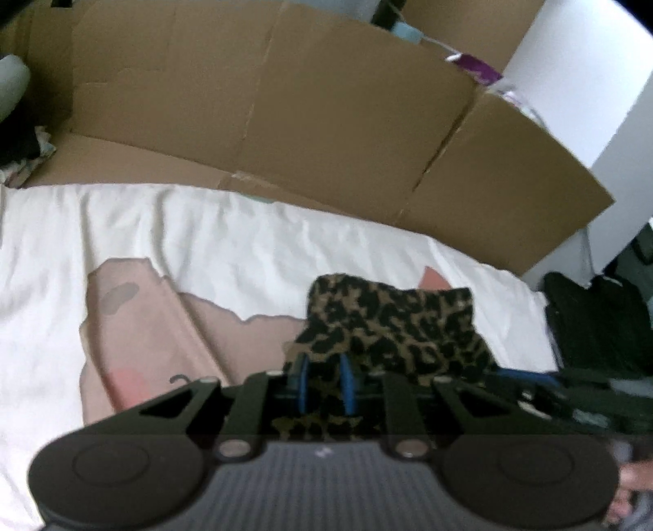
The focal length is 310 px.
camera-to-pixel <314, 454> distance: 2.2 inches
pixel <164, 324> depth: 7.3 inches
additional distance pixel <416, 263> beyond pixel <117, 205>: 3.2 inches
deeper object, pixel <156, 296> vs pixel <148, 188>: pixel <148, 188>
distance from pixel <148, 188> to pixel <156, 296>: 5.0 inches
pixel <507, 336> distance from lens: 11.6 inches
